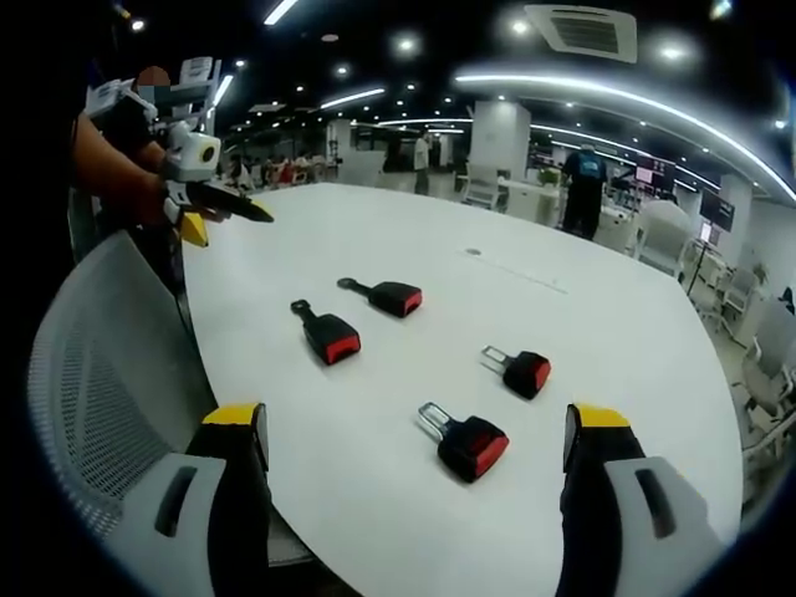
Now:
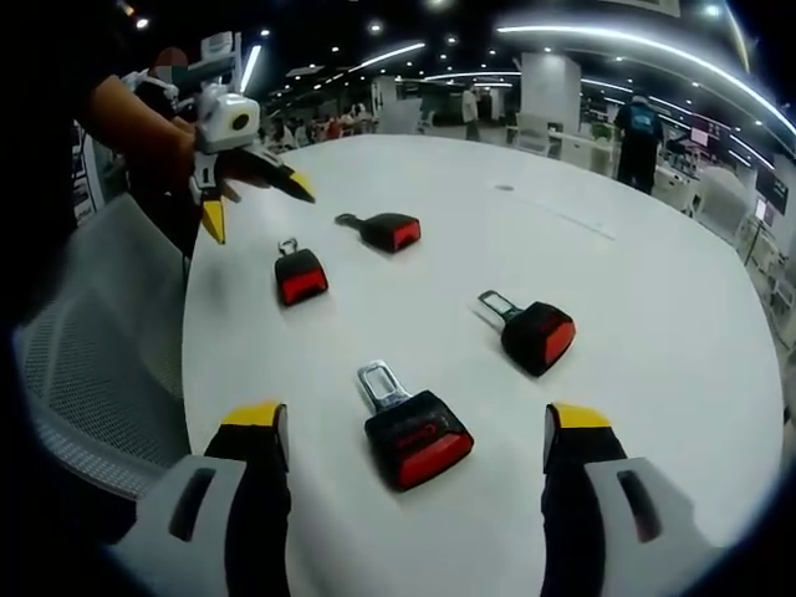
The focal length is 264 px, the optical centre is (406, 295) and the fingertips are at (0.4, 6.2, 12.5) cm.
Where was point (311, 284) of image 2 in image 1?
[346, 346]
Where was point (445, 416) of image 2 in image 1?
[493, 427]
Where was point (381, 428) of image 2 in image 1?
[455, 442]
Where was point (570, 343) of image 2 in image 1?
[547, 376]
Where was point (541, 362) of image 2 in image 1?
[534, 390]
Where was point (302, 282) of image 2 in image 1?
[341, 346]
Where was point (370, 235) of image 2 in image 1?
[378, 301]
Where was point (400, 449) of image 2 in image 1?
[472, 453]
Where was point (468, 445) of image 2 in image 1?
[506, 444]
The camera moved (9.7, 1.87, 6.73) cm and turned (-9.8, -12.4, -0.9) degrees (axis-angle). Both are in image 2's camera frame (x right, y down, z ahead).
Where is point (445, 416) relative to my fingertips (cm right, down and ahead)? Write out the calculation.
Same point in image 1: (493, 427)
Lens distortion: too large to triangulate
Estimated depth ≈ 13.8 cm
Right of the camera ≈ 2.3 cm
Down from the camera ≈ 6.9 cm
Offset = (right, down, depth) - fingertips = (2.3, 6.9, 13.8) - (0.4, 6.2, 12.5) = (1.9, 0.7, 1.3) cm
Would the fingertips close on that exact spot? maybe
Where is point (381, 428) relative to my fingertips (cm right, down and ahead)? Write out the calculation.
Same point in image 1: (455, 442)
Lens distortion: too large to triangulate
Estimated depth ≈ 13.5 cm
Right of the camera ≈ -1.4 cm
Down from the camera ≈ 7.5 cm
Offset = (right, down, depth) - fingertips = (-1.4, 7.5, 13.5) - (0.4, 6.2, 12.5) = (-1.8, 1.3, 1.0) cm
Would the fingertips close on that exact spot? maybe
